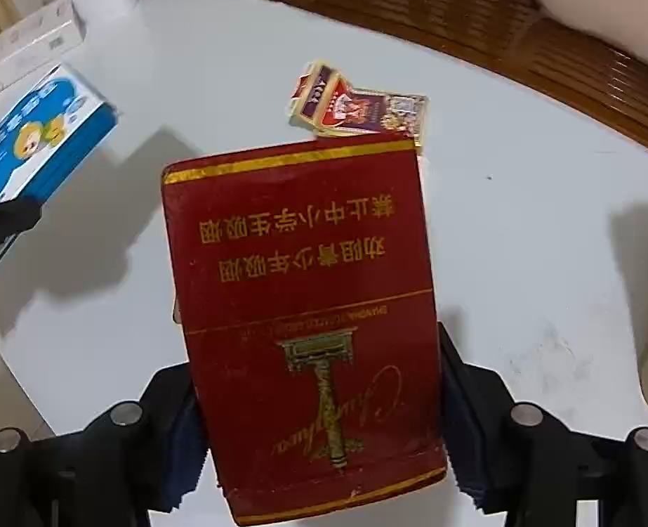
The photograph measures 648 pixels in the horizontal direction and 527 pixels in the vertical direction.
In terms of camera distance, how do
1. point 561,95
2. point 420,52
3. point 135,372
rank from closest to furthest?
point 135,372
point 420,52
point 561,95

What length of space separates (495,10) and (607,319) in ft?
2.760

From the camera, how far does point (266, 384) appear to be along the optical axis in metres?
0.088

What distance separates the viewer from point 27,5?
3.195 feet

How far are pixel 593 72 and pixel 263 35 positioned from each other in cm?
68.6

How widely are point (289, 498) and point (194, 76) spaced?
1.383 feet

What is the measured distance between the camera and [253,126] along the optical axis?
0.364m

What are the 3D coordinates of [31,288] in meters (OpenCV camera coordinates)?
(-0.248, 0.026, 0.307)

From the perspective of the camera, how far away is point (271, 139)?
0.355 metres

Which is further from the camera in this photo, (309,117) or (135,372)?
(309,117)

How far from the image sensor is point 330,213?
8.8cm

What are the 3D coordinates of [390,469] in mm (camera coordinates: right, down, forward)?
(15, 49, 93)

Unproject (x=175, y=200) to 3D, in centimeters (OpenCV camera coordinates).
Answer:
(-3.0, -1.2, 8.4)

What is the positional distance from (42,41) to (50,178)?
1.448 feet

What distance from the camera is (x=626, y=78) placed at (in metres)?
0.684

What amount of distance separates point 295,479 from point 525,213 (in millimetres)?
278

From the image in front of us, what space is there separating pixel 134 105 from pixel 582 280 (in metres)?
0.439

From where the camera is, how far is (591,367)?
0.243 metres

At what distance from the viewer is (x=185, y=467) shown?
79 millimetres

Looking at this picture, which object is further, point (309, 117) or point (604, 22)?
point (604, 22)

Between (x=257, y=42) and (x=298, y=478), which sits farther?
(x=257, y=42)

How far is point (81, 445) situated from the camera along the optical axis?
0.219 ft

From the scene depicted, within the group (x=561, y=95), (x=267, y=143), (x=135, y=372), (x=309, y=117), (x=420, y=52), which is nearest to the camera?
(x=135, y=372)
